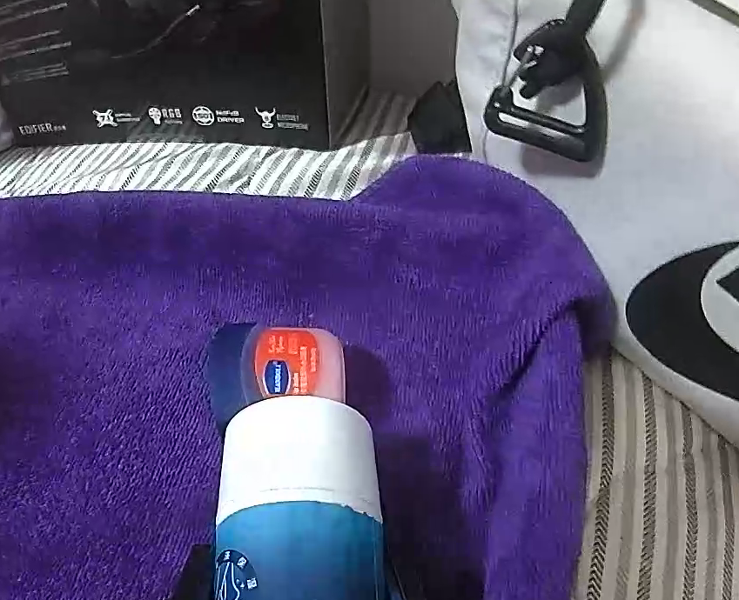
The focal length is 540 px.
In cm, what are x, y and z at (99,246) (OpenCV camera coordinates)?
(-9.6, -2.3, 17.7)

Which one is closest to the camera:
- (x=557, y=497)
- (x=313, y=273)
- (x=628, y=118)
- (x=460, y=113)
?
(x=557, y=497)

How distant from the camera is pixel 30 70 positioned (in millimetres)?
245

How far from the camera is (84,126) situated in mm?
273

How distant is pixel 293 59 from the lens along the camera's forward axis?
228mm

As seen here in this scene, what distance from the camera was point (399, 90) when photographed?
0.316 meters

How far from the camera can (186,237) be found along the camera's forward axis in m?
0.171

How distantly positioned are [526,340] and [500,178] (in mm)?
53

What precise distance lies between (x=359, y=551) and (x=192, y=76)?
0.236 m

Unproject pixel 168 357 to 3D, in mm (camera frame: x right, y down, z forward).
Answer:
(-64, 17, 162)

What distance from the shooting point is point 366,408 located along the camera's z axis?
0.149 m

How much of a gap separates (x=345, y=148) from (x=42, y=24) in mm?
179

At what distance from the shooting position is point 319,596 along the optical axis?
3.15 inches

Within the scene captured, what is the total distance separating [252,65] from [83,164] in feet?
0.378

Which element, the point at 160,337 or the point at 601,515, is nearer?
the point at 601,515

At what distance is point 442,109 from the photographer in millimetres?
261

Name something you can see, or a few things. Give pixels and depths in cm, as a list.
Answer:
- small tin (290, 369): 13.6 cm

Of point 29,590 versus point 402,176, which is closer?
point 29,590
